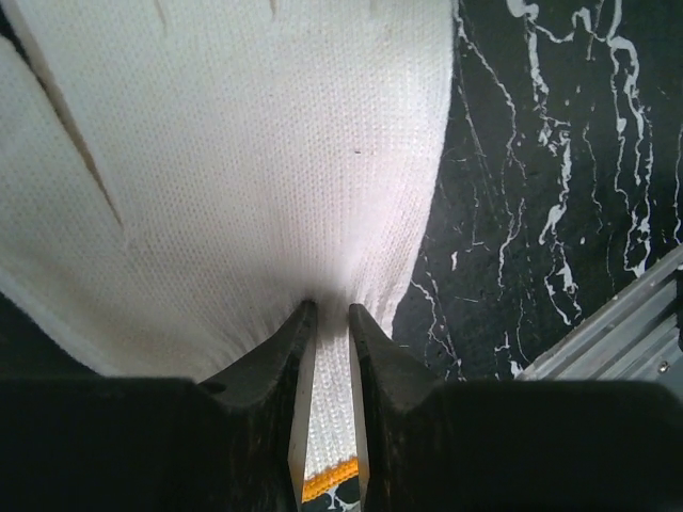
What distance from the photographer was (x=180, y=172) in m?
0.119

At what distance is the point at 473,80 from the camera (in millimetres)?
161

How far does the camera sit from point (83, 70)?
3.96 inches

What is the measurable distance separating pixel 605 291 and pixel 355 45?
0.691ft

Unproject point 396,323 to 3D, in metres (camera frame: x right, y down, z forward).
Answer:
(0.027, 0.027, 0.180)

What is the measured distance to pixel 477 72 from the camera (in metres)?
0.160

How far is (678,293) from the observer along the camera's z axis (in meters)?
0.282

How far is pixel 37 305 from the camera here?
11.8 cm

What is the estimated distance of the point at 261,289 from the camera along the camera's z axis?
0.465 ft

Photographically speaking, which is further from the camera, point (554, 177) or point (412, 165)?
point (554, 177)

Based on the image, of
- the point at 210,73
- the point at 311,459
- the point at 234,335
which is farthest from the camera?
the point at 311,459

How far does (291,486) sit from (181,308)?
0.232ft

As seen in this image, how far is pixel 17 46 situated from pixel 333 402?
14.5 cm

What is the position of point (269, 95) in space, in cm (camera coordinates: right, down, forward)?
(-1.9, -4.8, 12.1)

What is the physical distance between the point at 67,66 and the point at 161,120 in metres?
0.023

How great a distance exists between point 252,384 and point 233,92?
3.23 inches

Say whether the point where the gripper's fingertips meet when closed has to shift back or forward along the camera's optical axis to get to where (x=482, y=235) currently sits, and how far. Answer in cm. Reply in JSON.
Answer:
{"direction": "forward", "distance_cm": 3.7}

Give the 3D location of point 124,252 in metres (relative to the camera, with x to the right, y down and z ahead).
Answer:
(-0.060, -0.002, 0.120)

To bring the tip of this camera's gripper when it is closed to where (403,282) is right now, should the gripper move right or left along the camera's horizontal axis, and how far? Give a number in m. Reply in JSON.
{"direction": "right", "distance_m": 0.028}

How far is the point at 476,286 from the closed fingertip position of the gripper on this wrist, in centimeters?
8.2

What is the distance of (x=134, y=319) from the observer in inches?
5.04

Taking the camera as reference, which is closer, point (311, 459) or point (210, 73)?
point (210, 73)

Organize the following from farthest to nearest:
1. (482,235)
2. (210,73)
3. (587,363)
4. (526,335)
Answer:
(587,363) > (526,335) > (482,235) > (210,73)

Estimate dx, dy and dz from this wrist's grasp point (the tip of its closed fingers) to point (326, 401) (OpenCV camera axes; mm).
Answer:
(-2, 37, 14)

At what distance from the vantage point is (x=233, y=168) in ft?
0.410

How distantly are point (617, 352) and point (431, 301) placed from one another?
0.170m

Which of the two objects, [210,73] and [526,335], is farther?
[526,335]
